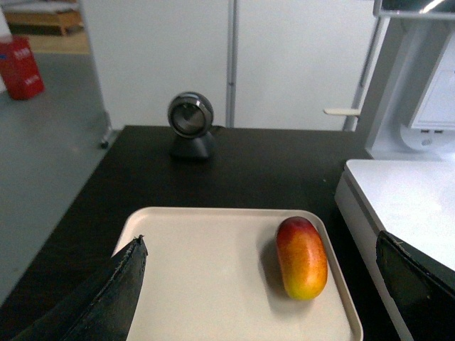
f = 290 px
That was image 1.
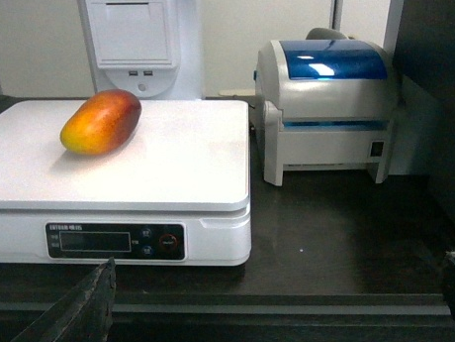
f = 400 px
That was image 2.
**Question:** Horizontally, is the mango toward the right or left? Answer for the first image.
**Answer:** Right.

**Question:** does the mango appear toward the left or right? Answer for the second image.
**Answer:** Left.

